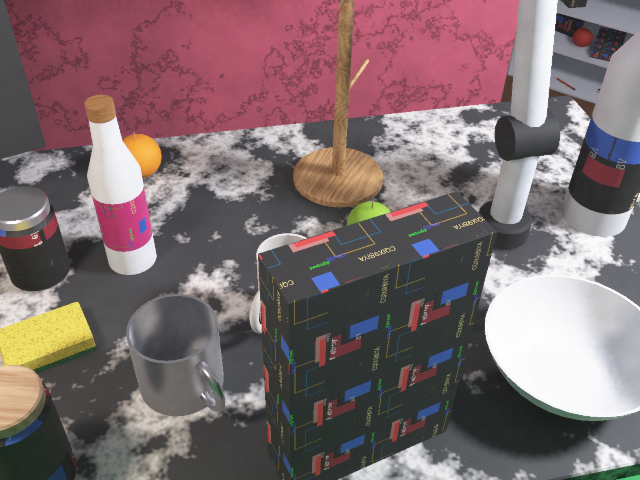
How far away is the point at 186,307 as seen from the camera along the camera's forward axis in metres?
0.760

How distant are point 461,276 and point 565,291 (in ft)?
1.040

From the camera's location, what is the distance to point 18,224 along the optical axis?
795mm

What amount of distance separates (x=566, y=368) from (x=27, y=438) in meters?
0.557

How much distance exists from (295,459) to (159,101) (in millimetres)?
893

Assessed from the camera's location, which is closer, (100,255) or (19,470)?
(19,470)

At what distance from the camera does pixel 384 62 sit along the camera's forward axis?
55.03 inches

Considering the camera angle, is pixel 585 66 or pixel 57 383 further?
pixel 585 66

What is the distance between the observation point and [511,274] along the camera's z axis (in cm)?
91.0

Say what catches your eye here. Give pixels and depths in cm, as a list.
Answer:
- box (369, 335): 56.1 cm
- sponge (47, 339): 78.4 cm

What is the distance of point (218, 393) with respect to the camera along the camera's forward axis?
27.26 inches

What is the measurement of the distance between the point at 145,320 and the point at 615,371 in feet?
1.686

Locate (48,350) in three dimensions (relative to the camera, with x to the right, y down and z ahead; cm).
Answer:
(-29.3, 11.9, 77.3)

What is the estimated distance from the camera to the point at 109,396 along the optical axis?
762 mm

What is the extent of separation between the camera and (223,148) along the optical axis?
43.13 inches

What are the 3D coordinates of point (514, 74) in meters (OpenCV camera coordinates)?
(0.224, -0.191, 0.824)

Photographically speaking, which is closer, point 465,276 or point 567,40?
point 465,276

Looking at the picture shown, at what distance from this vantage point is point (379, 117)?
1.168 metres
